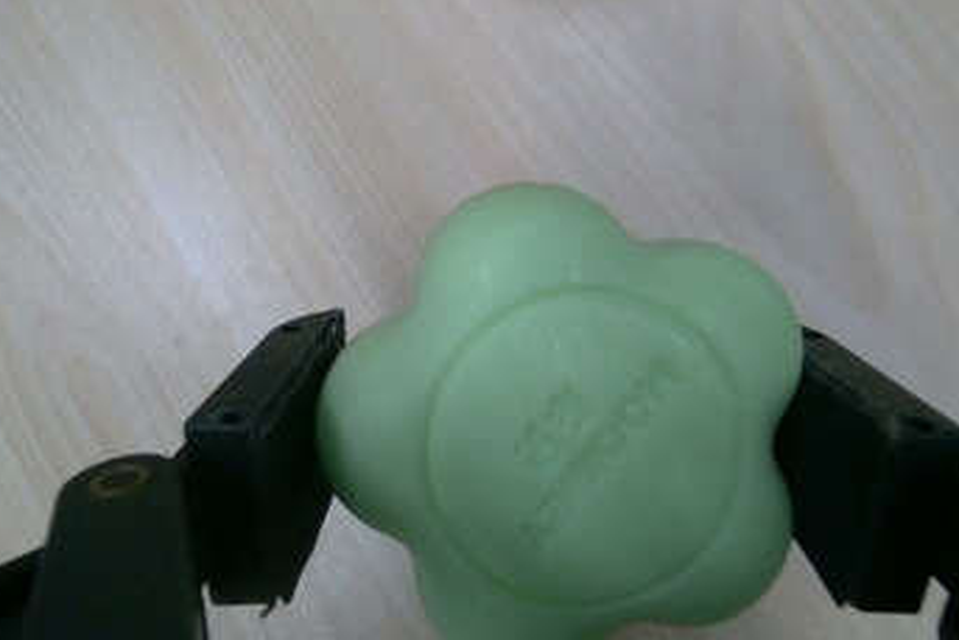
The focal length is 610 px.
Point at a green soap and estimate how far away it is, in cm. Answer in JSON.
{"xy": [552, 409], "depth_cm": 6.7}
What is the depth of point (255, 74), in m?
0.149
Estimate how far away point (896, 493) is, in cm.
6.5
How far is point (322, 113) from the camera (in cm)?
14.8
